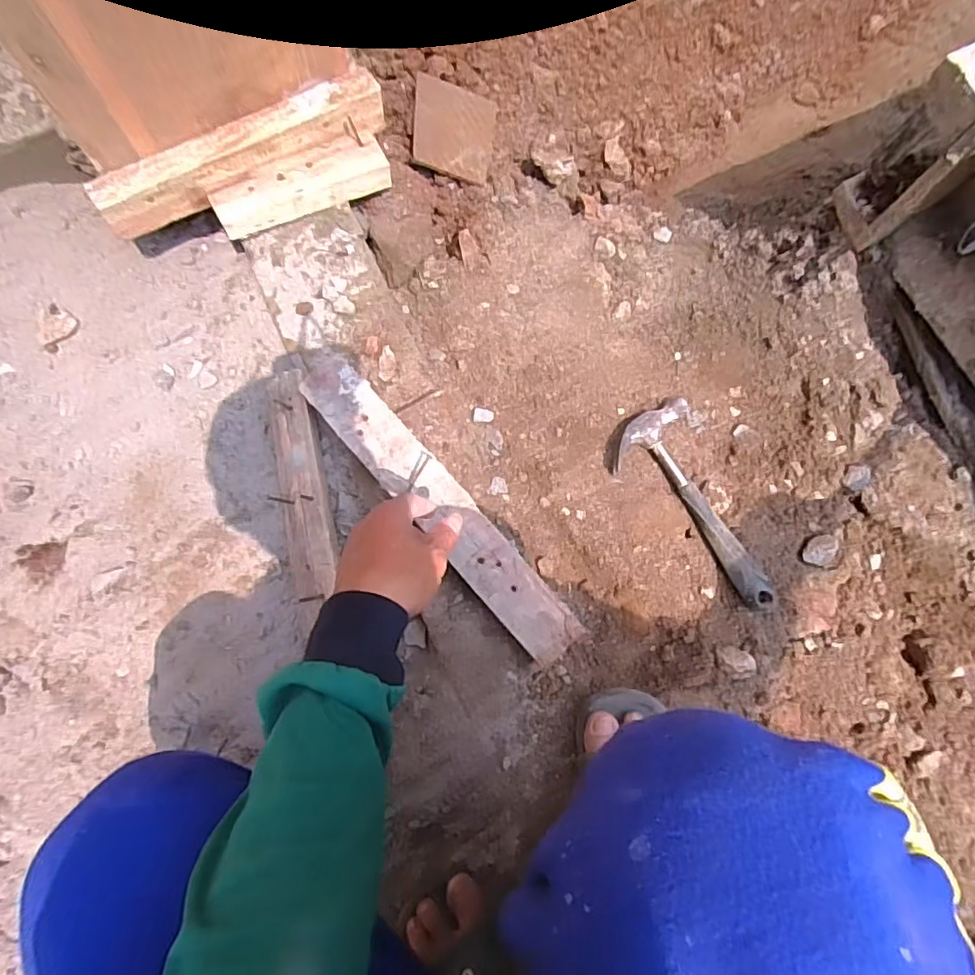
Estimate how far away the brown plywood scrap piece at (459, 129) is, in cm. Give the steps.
Edge pixels: (418, 74), (484, 184)
Physical span: about 17.4 cm
Span in the image = sqrt((484 - 418)^2 + (184 - 74)^2) = 128 px
Focal length: about 570 px
Distance = focal length * physical span / span in the image = 570 * 17.4 / 128 = 77.5 cm
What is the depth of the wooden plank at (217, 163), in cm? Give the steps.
Edge pixels: (102, 216), (381, 92)
Physical span: about 35.3 cm
Span in the image = sqrt((381 - 102)^2 + (216 - 92)^2) = 305 px
Distance = focal length * physical span / span in the image = 570 * 35.3 / 305 = 66.0 cm
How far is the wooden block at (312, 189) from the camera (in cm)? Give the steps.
Edge pixels: (216, 215), (386, 156)
Physical span: about 21.5 cm
Span in the image = sqrt((386 - 216)^2 + (215 - 156)^2) = 180 px
Distance = focal length * physical span / span in the image = 570 * 21.5 / 180 = 68.1 cm
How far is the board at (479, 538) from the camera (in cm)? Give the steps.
Edge pixels: (309, 361), (565, 649)
Physical span: about 39.4 cm
Span in the image = sqrt((565 - 309)^2 + (649 - 361)^2) = 385 px
Distance = focal length * physical span / span in the image = 570 * 39.4 / 385 = 58.3 cm
